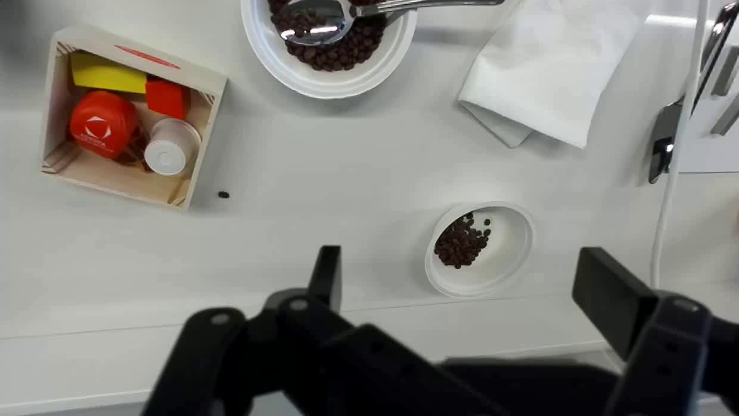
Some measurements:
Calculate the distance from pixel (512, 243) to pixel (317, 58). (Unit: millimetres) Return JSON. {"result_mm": 373}
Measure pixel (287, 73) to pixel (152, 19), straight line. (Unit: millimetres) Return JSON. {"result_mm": 132}
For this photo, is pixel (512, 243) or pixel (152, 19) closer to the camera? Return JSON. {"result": "pixel (152, 19)"}
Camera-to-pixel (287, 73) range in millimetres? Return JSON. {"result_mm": 416}
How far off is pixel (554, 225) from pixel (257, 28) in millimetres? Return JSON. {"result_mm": 478}
